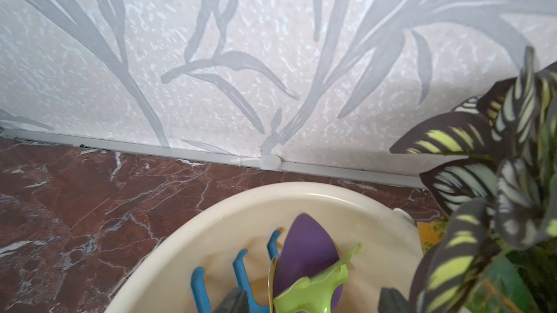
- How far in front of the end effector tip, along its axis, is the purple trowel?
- 8cm
